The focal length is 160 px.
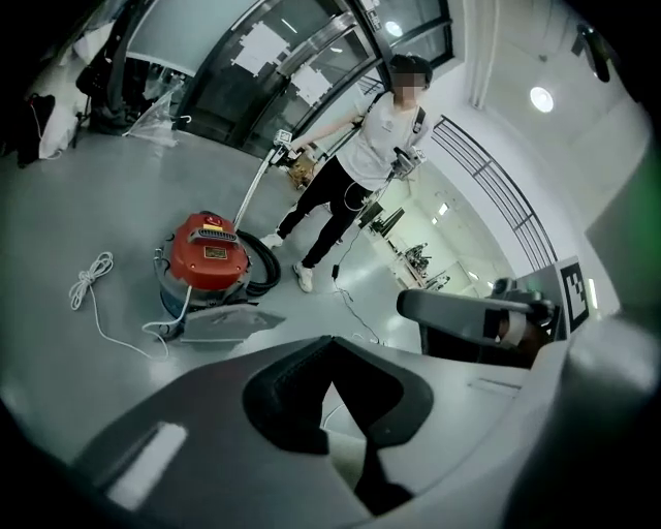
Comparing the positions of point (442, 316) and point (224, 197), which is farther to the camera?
point (224, 197)

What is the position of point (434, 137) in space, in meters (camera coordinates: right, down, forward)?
(2.610, -3.132, 2.851)

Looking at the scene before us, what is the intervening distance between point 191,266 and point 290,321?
2.354 ft

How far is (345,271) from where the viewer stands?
189.8 centimetres

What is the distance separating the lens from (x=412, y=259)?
12.276 ft

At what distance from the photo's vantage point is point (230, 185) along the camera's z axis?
1254 millimetres

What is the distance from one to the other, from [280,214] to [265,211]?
0.631 ft

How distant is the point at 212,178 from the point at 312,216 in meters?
1.355

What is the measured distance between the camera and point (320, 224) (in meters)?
2.231

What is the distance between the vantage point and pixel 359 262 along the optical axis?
246.0 centimetres

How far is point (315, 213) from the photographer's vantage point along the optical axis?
2.363m

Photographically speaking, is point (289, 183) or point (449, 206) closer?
point (289, 183)

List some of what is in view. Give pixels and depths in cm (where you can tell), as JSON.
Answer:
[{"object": "metal wand", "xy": [253, 191]}, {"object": "standing person", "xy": [362, 155], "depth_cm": 76.5}, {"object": "vacuum cleaner", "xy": [208, 253], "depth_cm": 34.1}]

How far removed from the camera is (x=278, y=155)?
26.30 inches

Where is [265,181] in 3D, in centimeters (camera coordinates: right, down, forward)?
(-83.8, -106.1, 181.8)

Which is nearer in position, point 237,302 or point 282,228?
point 237,302

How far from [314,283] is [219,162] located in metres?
1.650

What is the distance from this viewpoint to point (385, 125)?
0.642 m
